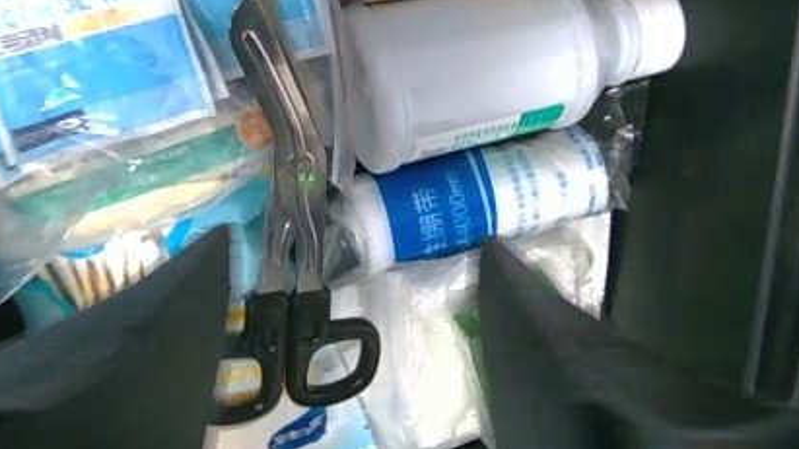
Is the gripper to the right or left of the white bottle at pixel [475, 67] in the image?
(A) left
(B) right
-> A
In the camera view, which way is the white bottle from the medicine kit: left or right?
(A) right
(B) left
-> A
